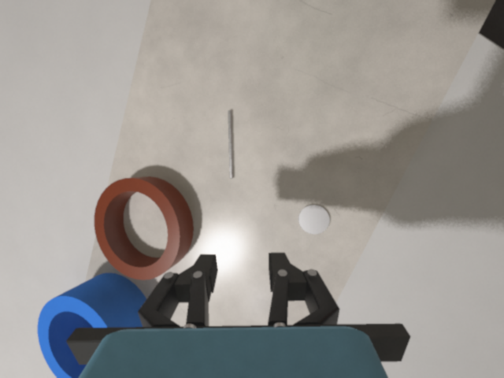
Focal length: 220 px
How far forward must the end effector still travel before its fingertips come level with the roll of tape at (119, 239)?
Around 89 mm to go.
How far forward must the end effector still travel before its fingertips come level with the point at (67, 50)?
Around 177 mm to go.
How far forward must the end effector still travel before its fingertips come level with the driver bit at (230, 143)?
Around 92 mm to go.
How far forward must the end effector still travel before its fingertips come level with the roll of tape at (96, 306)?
Around 41 mm to go.
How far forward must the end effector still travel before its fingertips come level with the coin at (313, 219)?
Around 56 mm to go.
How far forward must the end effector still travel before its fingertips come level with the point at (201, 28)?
Around 131 mm to go.
